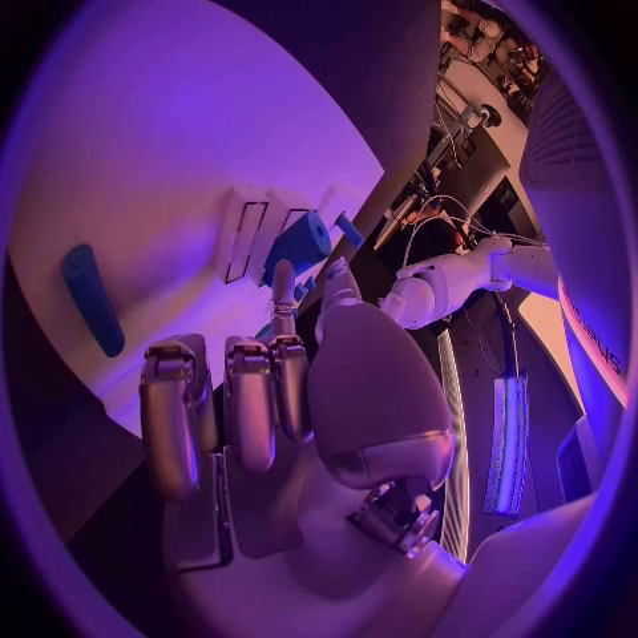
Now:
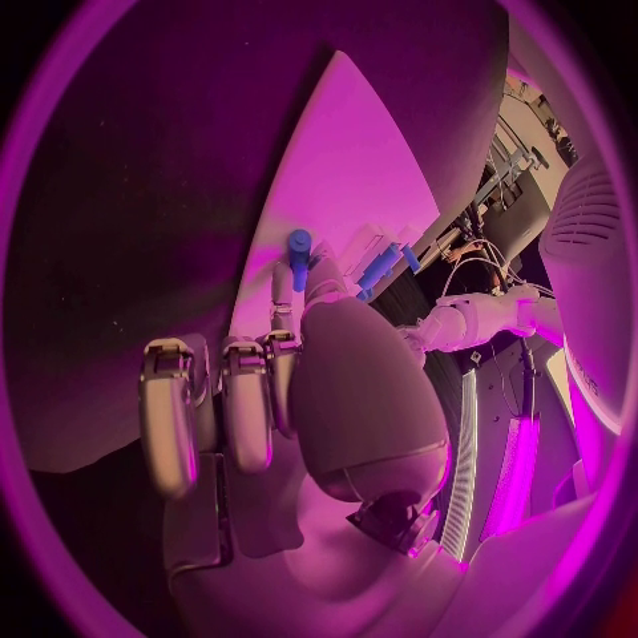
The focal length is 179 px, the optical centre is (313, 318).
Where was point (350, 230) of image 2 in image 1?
[195, 209]
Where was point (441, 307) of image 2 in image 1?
[403, 280]
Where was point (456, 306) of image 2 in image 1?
[420, 275]
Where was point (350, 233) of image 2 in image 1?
[198, 214]
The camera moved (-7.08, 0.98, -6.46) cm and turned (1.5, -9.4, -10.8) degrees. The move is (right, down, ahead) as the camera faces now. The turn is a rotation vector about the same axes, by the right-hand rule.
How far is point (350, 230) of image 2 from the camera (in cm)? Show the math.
Match in image 1: (195, 209)
Lens distortion: too large to triangulate
Depth ≈ 14.7 cm
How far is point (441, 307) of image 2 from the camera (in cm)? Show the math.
Match in image 1: (403, 280)
Lens distortion: too large to triangulate
Depth ≈ 36.2 cm
